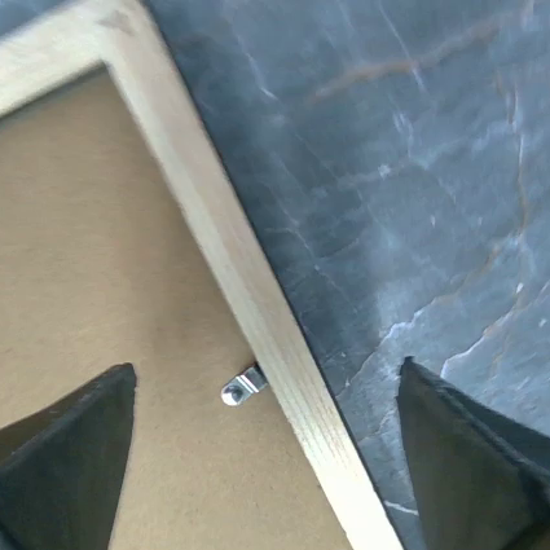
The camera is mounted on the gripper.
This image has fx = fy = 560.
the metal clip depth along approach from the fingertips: 0.016 meters
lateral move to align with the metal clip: Left: 0.007 meters
